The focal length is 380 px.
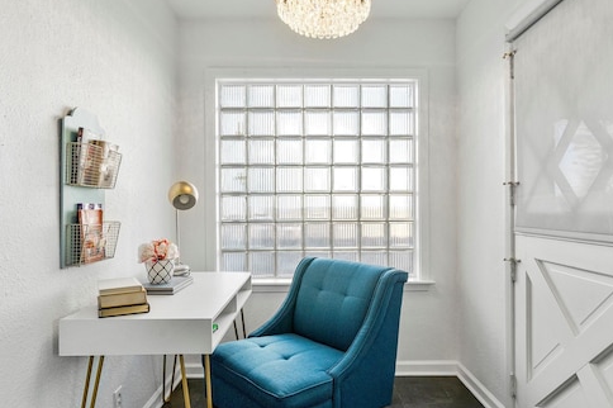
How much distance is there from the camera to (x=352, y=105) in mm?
2934

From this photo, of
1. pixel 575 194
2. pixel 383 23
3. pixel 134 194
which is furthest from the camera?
pixel 383 23

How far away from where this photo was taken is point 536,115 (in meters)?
1.86

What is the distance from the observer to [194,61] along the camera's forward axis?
2878 mm

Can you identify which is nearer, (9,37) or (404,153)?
(9,37)

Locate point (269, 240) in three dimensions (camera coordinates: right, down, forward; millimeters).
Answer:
(-284, 278, 2920)

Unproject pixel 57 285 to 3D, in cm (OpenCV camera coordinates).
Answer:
(-96, 32, 148)

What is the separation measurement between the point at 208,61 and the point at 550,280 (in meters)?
2.59

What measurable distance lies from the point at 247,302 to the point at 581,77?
2368mm

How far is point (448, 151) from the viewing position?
2.83m

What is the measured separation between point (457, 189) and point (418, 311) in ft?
3.11

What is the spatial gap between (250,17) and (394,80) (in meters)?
1.16

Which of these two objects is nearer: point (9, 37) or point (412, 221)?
point (9, 37)

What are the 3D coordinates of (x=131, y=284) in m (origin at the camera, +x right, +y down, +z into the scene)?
(-0.69, 0.32, 1.51)

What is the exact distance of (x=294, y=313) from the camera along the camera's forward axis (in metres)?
2.28

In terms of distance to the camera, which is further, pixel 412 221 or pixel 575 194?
pixel 412 221

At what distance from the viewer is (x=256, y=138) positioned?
293 cm

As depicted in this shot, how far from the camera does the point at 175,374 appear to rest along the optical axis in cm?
268

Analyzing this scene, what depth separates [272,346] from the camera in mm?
1987

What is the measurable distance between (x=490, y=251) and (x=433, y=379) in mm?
1081

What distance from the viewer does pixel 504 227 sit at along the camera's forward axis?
2116mm

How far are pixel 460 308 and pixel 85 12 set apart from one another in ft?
9.36

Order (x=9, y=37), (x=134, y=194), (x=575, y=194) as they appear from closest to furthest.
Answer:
(x=9, y=37) < (x=575, y=194) < (x=134, y=194)
